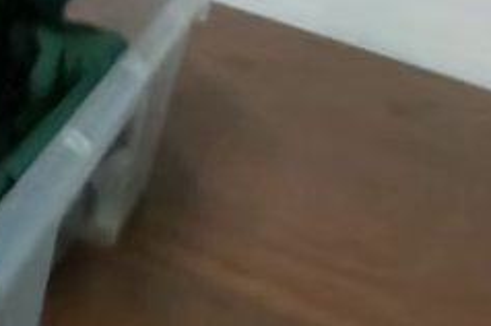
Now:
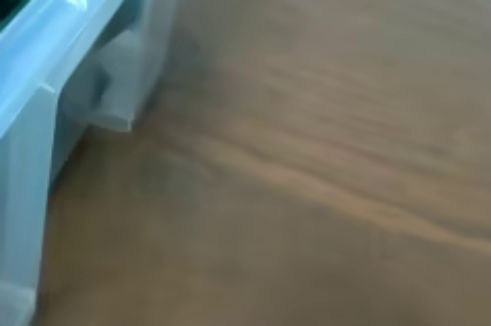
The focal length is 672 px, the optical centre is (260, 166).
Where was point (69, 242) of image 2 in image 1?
out of view
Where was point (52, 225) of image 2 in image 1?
out of view
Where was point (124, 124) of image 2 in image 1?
[109, 237]
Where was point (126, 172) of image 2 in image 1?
[109, 282]
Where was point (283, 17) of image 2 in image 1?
[258, 136]
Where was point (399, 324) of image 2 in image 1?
out of view
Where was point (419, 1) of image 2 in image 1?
[384, 121]
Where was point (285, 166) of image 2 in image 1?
[258, 278]
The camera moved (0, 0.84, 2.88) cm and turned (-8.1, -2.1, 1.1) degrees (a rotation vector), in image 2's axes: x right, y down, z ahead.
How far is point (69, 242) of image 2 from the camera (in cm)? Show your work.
Same point in image 1: out of view, so can't triangulate
Depth by eye ≈ 26.7 cm
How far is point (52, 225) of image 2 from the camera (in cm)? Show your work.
Same point in image 1: out of view, so can't triangulate
Depth by eye ≈ 27.1 cm
